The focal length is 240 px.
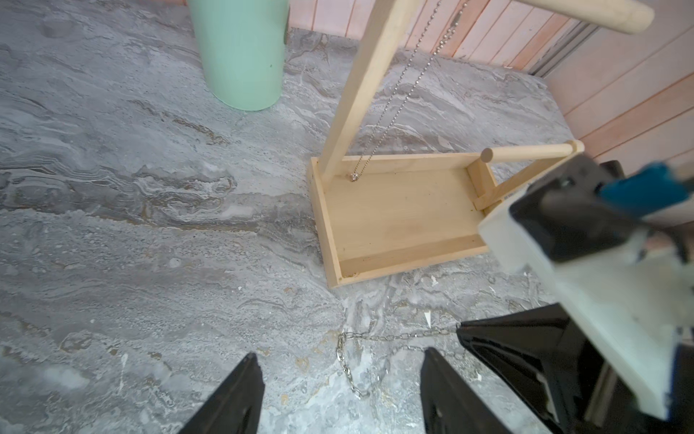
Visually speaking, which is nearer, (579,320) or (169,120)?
(579,320)

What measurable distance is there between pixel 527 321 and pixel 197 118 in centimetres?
39.4

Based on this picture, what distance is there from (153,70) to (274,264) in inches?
11.54

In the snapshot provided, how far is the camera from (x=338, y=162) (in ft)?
0.887

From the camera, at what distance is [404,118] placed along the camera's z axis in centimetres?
43.2

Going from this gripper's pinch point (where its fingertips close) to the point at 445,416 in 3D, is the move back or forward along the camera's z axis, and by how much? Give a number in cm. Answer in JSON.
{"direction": "back", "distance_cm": 2.2}

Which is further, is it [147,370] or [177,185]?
[177,185]

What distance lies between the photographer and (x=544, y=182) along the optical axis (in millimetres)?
112

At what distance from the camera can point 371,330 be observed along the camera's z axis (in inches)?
11.43

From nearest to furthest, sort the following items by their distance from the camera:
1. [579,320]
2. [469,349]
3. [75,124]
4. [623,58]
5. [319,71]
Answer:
[579,320] < [469,349] < [75,124] < [319,71] < [623,58]

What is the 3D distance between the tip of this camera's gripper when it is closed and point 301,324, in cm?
18.9

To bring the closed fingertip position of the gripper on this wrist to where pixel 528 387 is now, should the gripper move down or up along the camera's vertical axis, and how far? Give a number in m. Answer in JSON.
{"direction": "down", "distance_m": 0.043}

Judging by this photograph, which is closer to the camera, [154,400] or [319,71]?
[154,400]

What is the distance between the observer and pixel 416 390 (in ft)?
0.927

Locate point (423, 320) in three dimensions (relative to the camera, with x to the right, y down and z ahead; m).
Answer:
(0.107, 0.119, 0.314)

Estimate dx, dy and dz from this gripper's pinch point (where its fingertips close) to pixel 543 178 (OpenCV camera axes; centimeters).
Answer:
(9.6, -7.0, 2.0)

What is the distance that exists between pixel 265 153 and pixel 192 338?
217mm

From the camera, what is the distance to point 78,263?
0.759 feet

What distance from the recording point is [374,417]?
0.260 meters

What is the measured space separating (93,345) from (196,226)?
0.420 feet

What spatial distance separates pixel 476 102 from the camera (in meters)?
0.512

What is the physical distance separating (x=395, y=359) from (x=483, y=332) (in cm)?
14.1

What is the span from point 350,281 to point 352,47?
415 mm

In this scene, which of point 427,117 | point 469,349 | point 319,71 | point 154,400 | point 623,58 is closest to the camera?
point 469,349

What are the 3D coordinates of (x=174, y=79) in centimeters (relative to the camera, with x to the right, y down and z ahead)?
(-22.4, -17.9, 32.6)

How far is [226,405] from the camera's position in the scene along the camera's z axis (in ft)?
0.223

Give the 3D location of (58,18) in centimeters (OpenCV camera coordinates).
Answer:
(-35.9, -24.3, 30.8)
